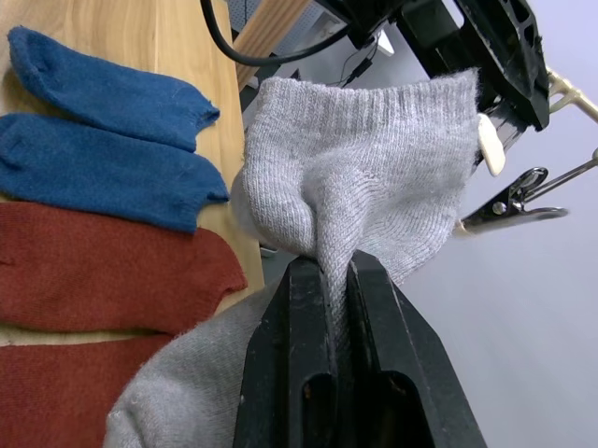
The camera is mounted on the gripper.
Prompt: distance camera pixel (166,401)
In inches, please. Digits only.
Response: 4

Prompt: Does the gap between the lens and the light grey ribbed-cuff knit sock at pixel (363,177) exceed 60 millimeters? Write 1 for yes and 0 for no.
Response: 1

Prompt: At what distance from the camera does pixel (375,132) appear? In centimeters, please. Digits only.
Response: 11

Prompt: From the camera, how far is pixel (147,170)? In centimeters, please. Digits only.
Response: 30

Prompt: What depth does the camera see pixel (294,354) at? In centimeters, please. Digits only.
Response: 6

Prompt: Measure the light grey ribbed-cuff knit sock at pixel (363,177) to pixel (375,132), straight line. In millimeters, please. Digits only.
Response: 16

